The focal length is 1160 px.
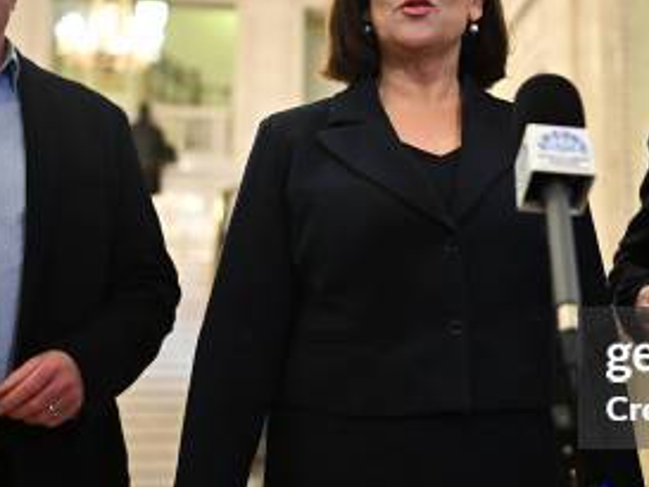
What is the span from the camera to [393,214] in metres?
1.50

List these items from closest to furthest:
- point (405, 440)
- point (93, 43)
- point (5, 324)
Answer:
point (405, 440)
point (5, 324)
point (93, 43)

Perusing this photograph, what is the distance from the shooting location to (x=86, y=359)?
1697 millimetres

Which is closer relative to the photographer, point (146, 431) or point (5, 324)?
point (5, 324)

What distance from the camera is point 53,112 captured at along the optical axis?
1827mm

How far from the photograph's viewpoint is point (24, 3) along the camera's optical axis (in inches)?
622

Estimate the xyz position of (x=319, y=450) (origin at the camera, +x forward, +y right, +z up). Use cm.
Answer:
(150, 0, -26)

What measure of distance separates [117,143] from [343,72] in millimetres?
414

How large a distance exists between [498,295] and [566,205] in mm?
537

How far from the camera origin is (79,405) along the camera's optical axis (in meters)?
1.68

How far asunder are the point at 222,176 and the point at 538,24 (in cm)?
1020

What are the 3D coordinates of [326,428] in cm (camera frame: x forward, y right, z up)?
(149, 0, -24)

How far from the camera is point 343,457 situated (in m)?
1.47

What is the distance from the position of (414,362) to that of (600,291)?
33 cm

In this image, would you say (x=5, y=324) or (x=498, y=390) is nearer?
(x=498, y=390)

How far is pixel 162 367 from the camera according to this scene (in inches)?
445

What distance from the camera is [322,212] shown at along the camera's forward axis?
154cm

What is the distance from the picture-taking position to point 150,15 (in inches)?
452

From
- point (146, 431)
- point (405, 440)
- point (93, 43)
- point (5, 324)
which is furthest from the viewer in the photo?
point (93, 43)

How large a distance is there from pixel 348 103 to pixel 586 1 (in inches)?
199

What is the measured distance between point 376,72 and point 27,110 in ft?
1.78

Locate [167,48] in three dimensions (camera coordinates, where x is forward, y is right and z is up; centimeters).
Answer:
(2110, -280, 351)

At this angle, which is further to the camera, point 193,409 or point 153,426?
point 153,426
